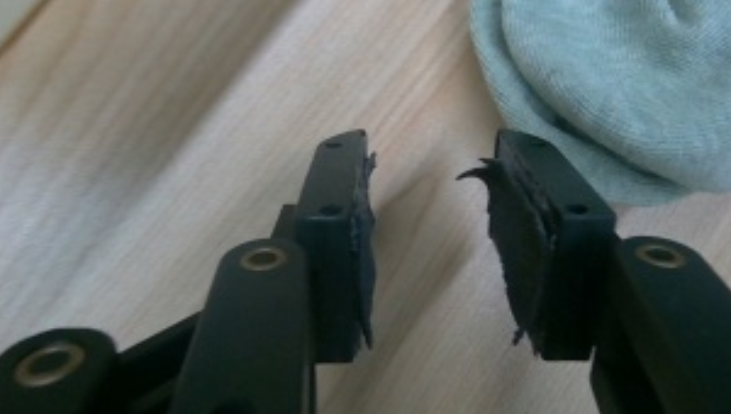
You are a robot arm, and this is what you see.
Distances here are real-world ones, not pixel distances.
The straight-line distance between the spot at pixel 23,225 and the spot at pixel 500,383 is 10.7 cm.
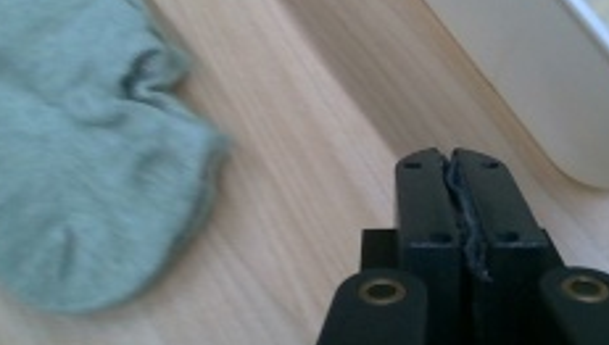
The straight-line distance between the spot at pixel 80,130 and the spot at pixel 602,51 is 16.6 cm.
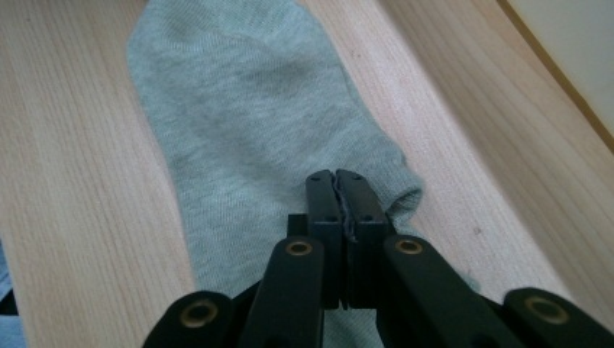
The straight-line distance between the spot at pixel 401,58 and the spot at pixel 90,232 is 13.7 cm.
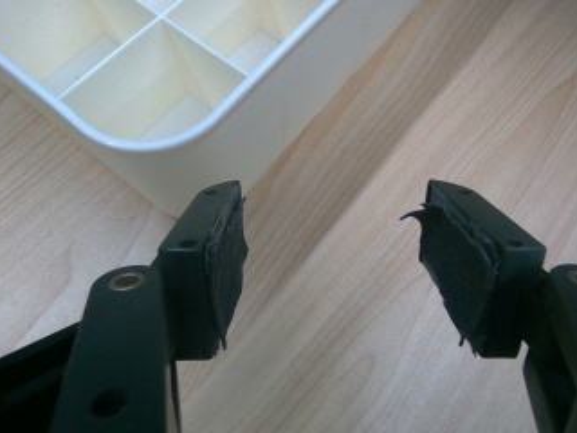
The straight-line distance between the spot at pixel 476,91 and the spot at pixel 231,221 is 17.7 cm.
